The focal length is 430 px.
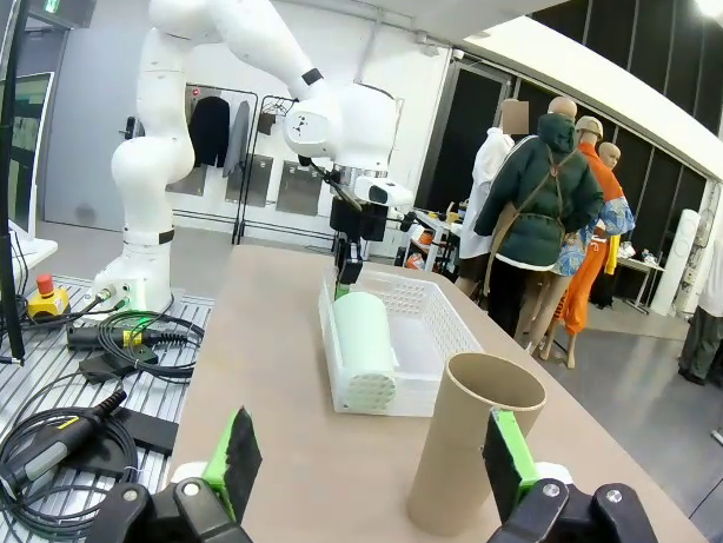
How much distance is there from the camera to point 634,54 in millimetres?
3928

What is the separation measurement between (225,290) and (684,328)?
6271 mm

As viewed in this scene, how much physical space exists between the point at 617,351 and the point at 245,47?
3.80 m

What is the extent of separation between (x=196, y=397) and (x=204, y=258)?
3.04 metres

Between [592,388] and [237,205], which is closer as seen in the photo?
[592,388]

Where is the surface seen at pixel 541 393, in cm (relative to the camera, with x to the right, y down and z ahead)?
(14.6, 9.8, 31.7)

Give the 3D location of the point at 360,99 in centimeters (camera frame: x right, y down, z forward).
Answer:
(-0.2, -25.2, 59.5)

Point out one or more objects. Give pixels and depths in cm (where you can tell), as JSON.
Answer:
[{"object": "basket", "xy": [438, 311], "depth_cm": 71.0}, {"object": "tan cup", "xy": [472, 447]}]

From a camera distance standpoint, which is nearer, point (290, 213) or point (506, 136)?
point (506, 136)

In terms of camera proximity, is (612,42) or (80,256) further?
(612,42)

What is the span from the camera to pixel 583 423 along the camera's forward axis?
56.5 centimetres

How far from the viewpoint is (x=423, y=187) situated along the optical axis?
445.9cm

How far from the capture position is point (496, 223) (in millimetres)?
2170

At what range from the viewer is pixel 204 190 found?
12.830 feet

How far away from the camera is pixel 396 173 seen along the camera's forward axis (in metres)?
4.34

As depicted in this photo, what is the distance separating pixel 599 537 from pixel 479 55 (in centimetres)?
476.8

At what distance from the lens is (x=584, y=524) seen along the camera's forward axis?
0.08 meters

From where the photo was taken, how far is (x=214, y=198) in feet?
12.96
